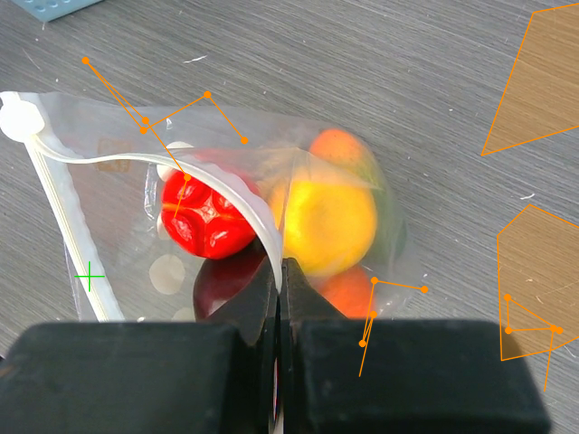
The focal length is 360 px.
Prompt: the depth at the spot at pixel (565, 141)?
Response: From where the picture was taken, the spot at pixel (565, 141) is about 12.1 inches away.

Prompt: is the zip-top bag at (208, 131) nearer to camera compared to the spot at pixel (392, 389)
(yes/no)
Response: No.

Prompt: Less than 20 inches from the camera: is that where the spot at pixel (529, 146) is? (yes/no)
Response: Yes.

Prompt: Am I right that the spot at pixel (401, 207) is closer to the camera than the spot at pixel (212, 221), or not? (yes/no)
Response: No.

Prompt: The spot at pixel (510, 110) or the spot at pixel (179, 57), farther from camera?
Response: Of the pair the spot at pixel (510, 110) and the spot at pixel (179, 57), the one farther out is the spot at pixel (179, 57).

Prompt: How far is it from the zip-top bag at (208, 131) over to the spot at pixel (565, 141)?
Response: A straight line from the zip-top bag at (208, 131) to the spot at pixel (565, 141) would be 12.8 inches long.

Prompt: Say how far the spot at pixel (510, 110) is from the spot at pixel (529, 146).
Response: Measured in 3D, the distance from the spot at pixel (510, 110) to the spot at pixel (529, 146) is 1.4 inches.

